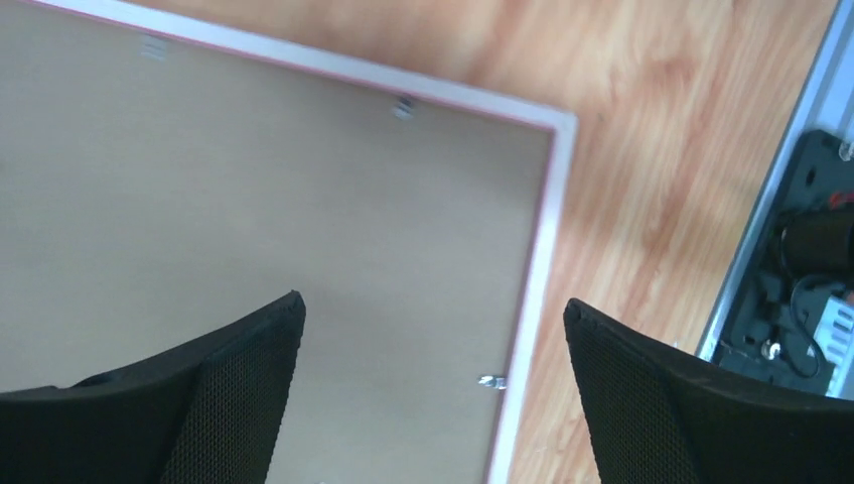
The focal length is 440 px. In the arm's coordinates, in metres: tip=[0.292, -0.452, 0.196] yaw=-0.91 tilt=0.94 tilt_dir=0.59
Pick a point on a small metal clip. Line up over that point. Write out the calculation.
Small metal clip: pixel (489, 381)
Going straight down, the gripper lands at: (413, 287)
Offset right in the image ≈ 0.060 m
Offset up in the image ≈ -0.069 m
Image right, in the arm's axes = (cos(yaw), sin(yaw)) = (cos(-0.91), sin(-0.91)) = (0.614, -0.790)
Image up, in the arm's axes = (-sin(yaw), cos(yaw)) = (0.790, 0.614)
Move = offset right × image right + offset up × image up = 0.060 × (0.614, -0.790) + (-0.069) × (0.790, 0.614) = (-0.018, -0.090) m
Goal = tip + move = (0.292, -0.452) + (-0.018, -0.090) = (0.274, -0.542) m
Distance to move = √((-0.018)² + (-0.090)²) = 0.092 m
Lined up before moving (within 0.02 m)? 0.092 ≥ 0.02, so no
